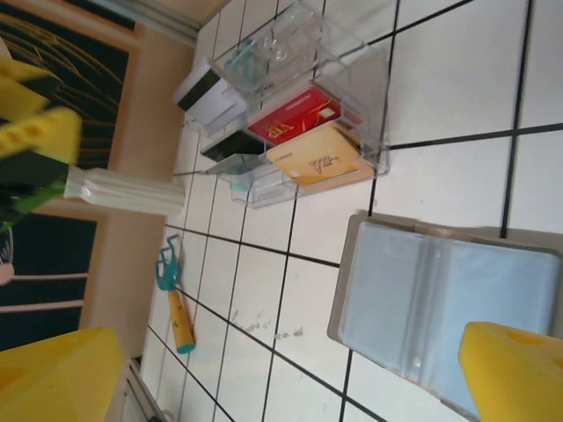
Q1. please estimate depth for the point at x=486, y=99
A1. 218 millimetres

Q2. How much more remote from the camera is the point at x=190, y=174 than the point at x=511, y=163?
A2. 415 millimetres

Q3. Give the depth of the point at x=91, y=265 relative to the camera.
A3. 676 millimetres

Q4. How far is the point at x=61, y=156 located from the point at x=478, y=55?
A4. 301 millimetres

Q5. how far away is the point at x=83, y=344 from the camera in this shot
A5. 79 millimetres

